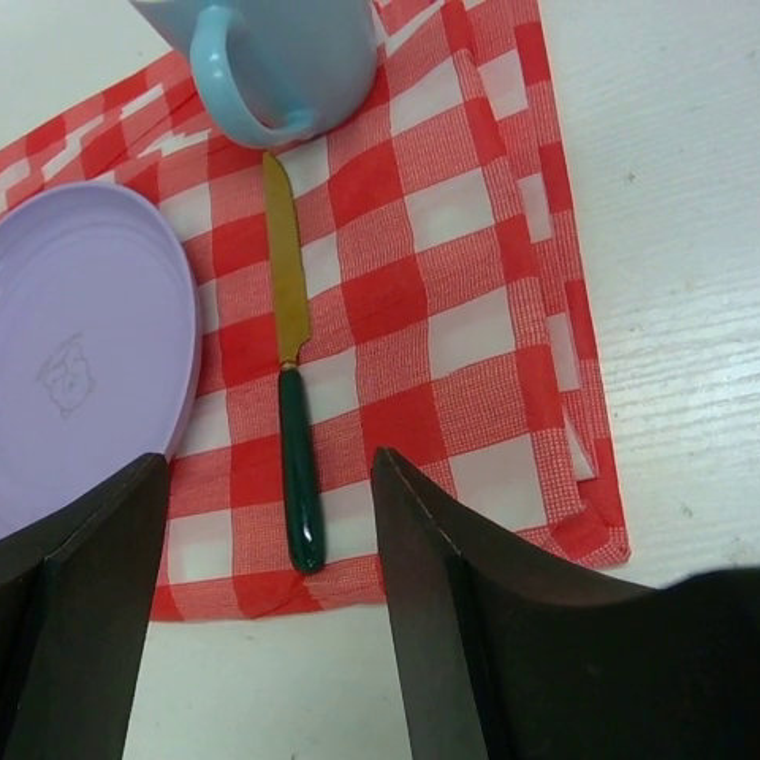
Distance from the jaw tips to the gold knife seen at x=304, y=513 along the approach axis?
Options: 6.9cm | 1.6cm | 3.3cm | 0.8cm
3.3cm

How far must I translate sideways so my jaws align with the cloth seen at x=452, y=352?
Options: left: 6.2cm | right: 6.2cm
right: 6.2cm

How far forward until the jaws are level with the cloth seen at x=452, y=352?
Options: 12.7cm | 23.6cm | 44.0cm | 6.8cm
6.8cm

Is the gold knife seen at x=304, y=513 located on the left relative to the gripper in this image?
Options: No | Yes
No

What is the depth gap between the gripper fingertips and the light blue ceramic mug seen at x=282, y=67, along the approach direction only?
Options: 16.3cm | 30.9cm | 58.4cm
16.3cm

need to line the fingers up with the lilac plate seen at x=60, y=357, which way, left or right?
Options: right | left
left

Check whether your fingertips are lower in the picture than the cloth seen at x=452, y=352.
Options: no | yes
yes

